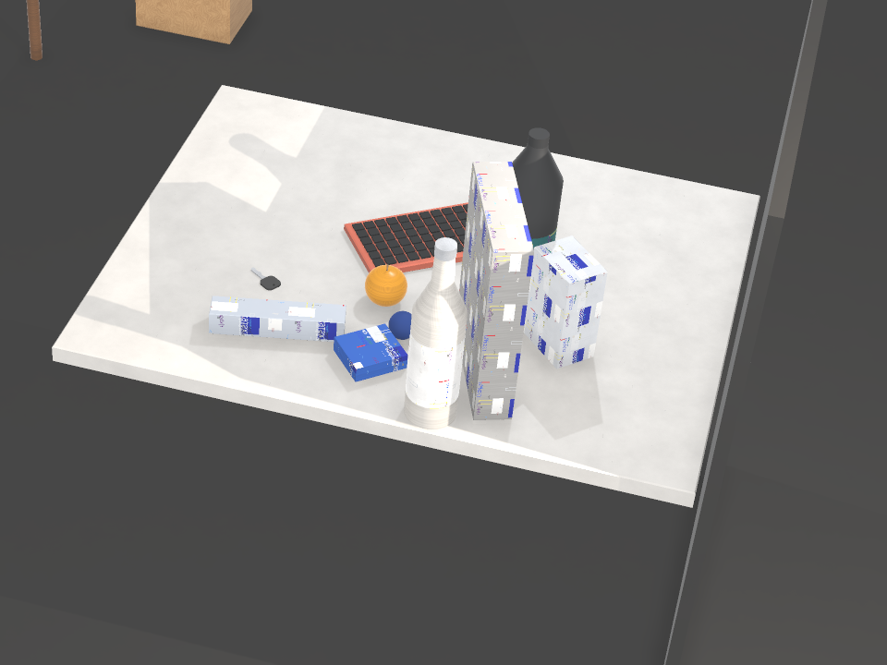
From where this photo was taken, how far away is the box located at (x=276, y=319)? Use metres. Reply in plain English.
From the lens, the box located at (x=276, y=319) is about 2.83m away.
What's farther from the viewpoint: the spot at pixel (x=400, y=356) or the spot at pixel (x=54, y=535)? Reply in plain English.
Comparing the spot at pixel (x=400, y=356) with the spot at pixel (x=54, y=535), the object at greater depth is the spot at pixel (x=54, y=535).
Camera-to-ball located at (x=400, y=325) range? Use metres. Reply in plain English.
Measured from the camera, the ball located at (x=400, y=325) is 2.84m away.
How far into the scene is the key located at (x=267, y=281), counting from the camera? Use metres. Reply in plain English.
The distance from the camera to the key located at (x=267, y=281) is 2.95m.
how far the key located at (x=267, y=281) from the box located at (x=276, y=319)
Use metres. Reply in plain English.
The straight-line distance between the key located at (x=267, y=281) and the box located at (x=276, y=319) is 0.14m.
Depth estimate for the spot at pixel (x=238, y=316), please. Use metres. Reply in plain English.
The spot at pixel (x=238, y=316) lies at roughly 2.83m from the camera.
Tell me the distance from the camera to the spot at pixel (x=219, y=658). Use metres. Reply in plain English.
From the viewpoint of this photo, the spot at pixel (x=219, y=658) is 3.18m away.
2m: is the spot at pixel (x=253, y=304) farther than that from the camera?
yes
